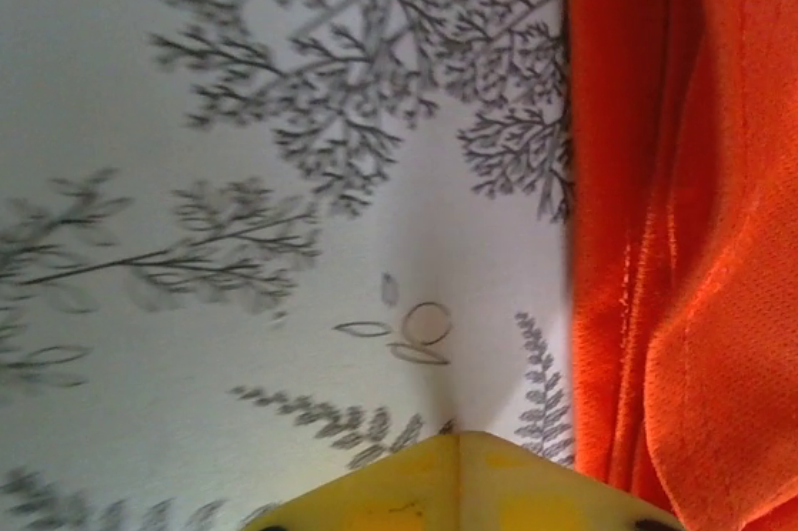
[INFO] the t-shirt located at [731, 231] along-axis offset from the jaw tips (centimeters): 1.3
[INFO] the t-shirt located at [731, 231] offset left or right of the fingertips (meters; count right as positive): 0.044
